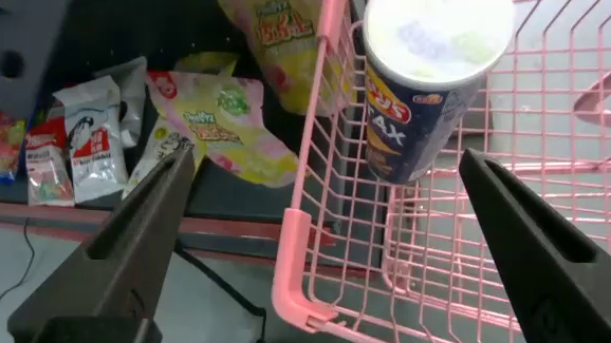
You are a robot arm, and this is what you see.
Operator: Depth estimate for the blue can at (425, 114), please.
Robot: 203 mm
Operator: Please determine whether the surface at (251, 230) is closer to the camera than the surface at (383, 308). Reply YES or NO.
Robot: YES
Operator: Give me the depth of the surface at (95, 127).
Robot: 618 mm
